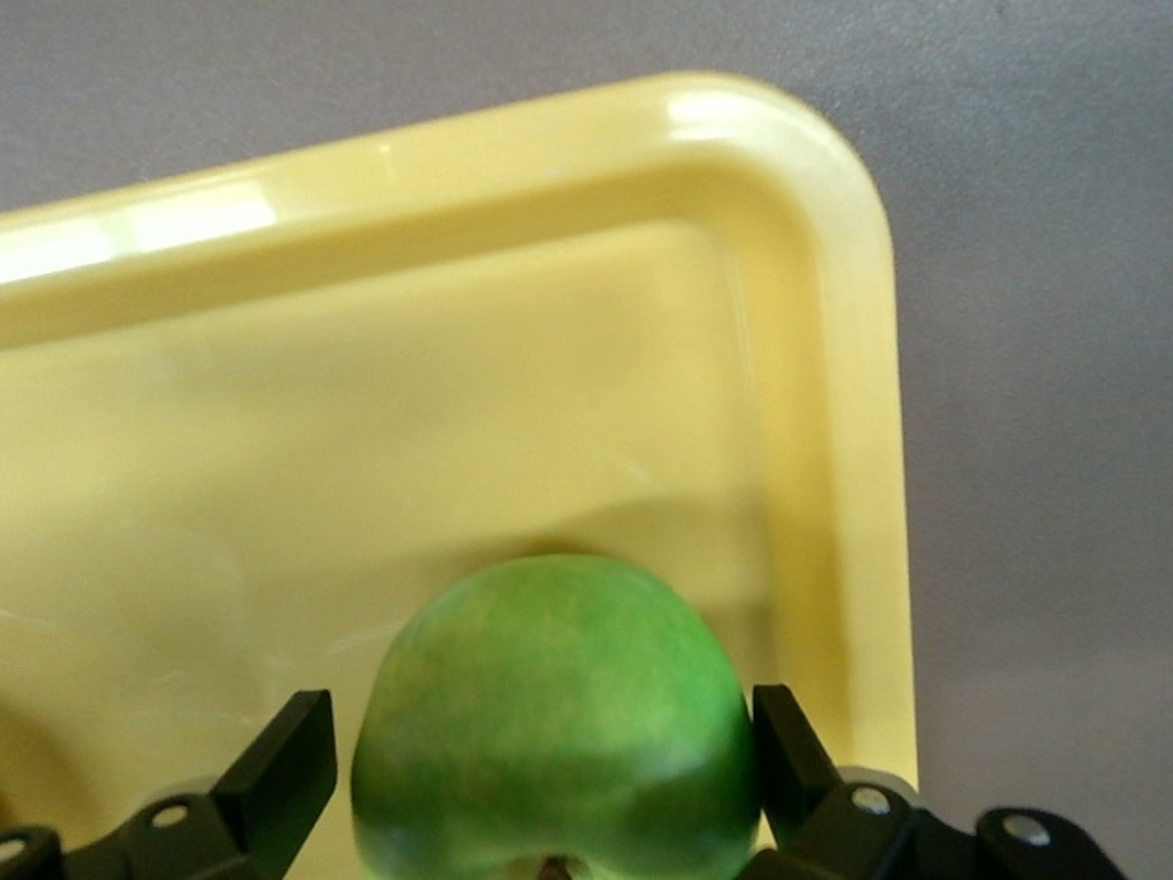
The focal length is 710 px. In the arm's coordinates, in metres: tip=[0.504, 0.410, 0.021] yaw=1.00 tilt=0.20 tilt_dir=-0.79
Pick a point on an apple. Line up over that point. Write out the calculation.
Apple: pixel (556, 732)
Spot straight below the gripper: (551, 650)
Offset right in the image ≈ 0.006 m
Offset up in the image ≈ 0.025 m, after correcting for the viewing angle (in raw pixels, the point is below the landing spot)
Image right, in the arm's axes = (cos(yaw), sin(yaw)) = (cos(1.00), sin(1.00)) = (0.540, 0.841)
Image up, in the arm's axes = (-sin(yaw), cos(yaw)) = (-0.841, 0.540)
Move = offset right * image right + offset up * image up = 0.006 * (0.540, 0.841) + 0.025 * (-0.841, 0.540) = (-0.018, 0.019) m
New position = tip + move = (0.504, 0.410) + (-0.018, 0.019) = (0.486, 0.429) m
Distance to move = sqrt((-0.018)^2 + 0.019^2) = 0.026 m
Lined up before the move (within 0.02 m)? 0.026 >= 0.02, so no
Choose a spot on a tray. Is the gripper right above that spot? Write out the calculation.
Tray: pixel (316, 384)
Spot straight below the gripper: (551, 650)
Offset right in the image ≈ -0.052 m
Offset up in the image ≈ 0.070 m
Image right, in the arm's axes = (cos(yaw), sin(yaw)) = (cos(1.00), sin(1.00)) = (0.540, 0.841)
Image up, in the arm's axes = (-sin(yaw), cos(yaw)) = (-0.841, 0.540)
Move = offset right * image right + offset up * image up = -0.052 * (0.540, 0.841) + 0.070 * (-0.841, 0.540) = (-0.087, -0.006) m
New position = tip + move = (0.504, 0.410) + (-0.087, -0.006) = (0.417, 0.404) m
Distance to move = sqrt((-0.087)^2 + (-0.006)^2) = 0.087 m
Lined up (within 0.02 m)? 0.087 >= 0.02, so no
